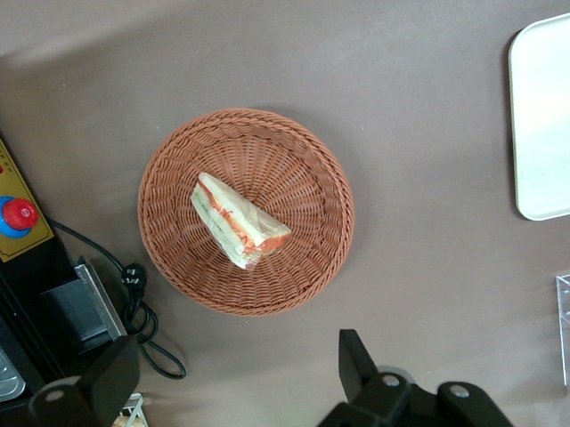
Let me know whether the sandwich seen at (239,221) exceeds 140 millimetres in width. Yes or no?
No
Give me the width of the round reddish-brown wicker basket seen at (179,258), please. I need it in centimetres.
29.1 centimetres
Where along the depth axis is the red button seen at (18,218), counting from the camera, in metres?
0.438 metres
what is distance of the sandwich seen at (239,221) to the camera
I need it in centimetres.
43.2 centimetres
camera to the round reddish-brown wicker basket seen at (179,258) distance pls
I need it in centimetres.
49.2 centimetres
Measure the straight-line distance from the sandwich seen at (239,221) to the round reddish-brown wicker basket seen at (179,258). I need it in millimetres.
123 millimetres
